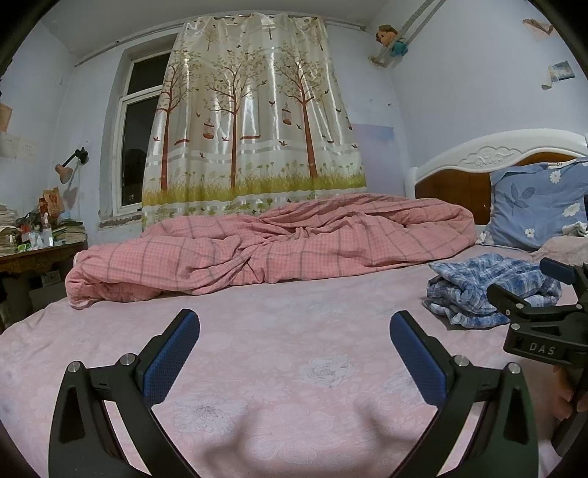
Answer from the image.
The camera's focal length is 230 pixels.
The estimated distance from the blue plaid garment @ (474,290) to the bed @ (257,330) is 37.6cm.
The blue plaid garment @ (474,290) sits 25.0cm from the camera.
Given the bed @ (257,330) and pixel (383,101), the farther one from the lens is pixel (383,101).
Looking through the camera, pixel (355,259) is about 68.3cm away.
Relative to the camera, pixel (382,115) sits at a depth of 145.2cm.
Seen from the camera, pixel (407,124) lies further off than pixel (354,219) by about 65.7cm.
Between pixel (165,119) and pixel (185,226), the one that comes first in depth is pixel (185,226).
